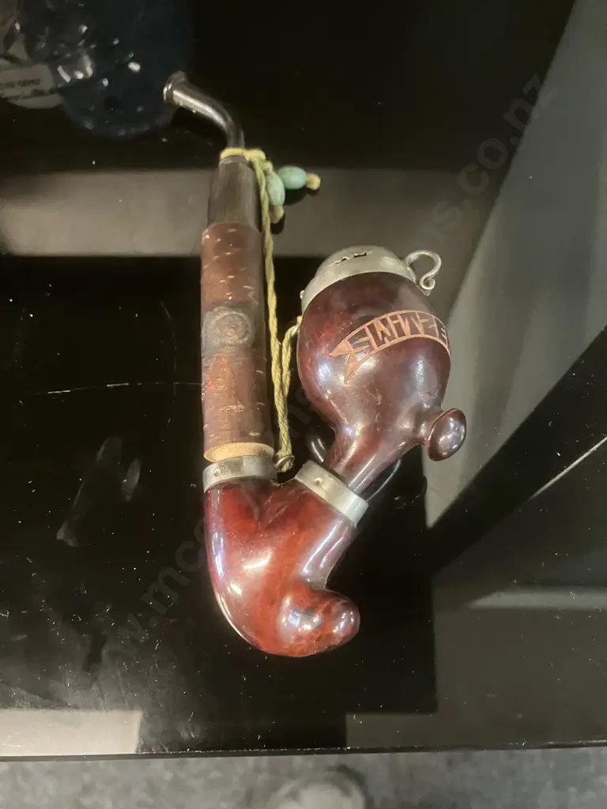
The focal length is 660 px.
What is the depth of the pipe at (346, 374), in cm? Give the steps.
Opposite edges: (219, 104), (272, 656)
Physical size ≈ 19.6 cm
Size in pixels = √((272 − 219)² + (656 − 104)²) = 555 px
Depth = focal length × physical size ÷ size in pixels = 660 × 19.6 ÷ 555 = 23.3 cm
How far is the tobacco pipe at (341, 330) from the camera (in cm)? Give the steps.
Opposite edges: (217, 101), (264, 653)
Physical size ≈ 19.6 cm
Size in pixels = √((264 − 217)² + (653 − 101)²) = 554 px
Depth = focal length × physical size ÷ size in pixels = 660 × 19.6 ÷ 554 = 23.4 cm
